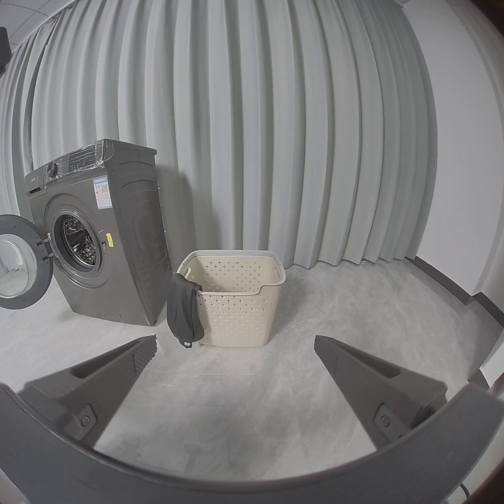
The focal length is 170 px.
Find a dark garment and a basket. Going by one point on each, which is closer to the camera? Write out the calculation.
Dark garment: pixel (184, 323), depth ≈ 53.9 cm
Basket: pixel (241, 282), depth ≈ 80.1 cm
Depths: 53.9 < 80.1
Answer: dark garment
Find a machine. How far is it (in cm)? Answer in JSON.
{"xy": [94, 200], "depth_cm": 49.6}
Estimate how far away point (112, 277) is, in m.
0.638
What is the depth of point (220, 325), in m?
0.613
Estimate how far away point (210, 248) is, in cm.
121.7
